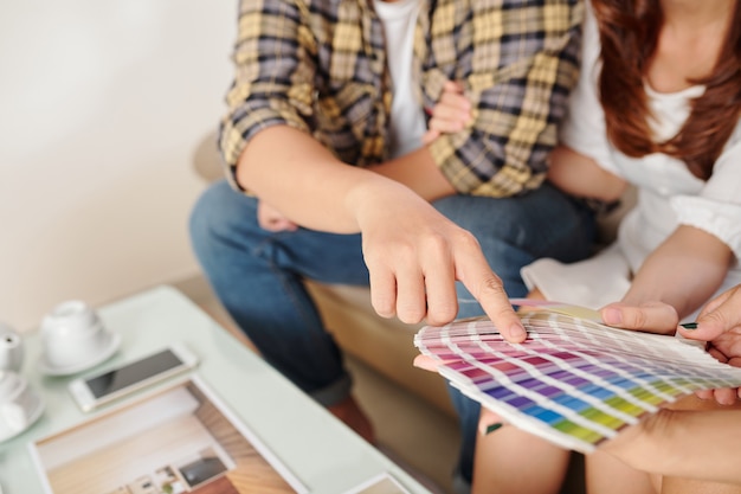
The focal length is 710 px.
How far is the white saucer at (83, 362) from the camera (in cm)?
102.6
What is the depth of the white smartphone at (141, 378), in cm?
98.4
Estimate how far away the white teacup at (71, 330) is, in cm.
102.4
